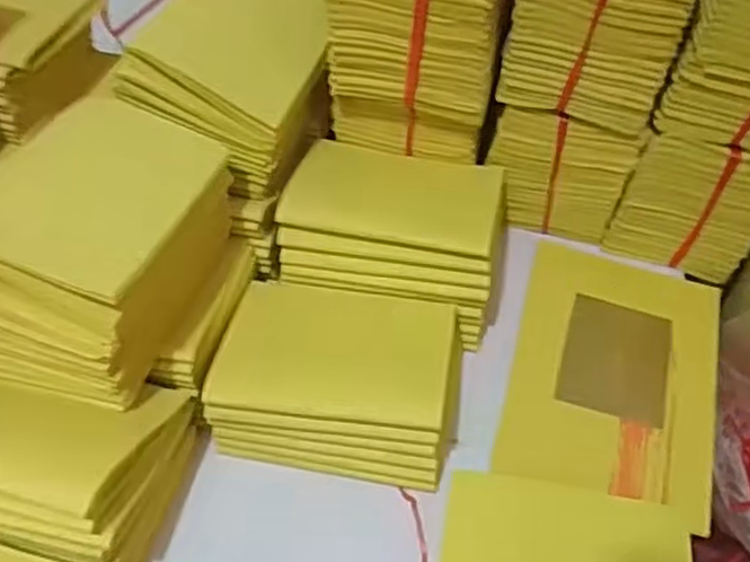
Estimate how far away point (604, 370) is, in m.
0.638
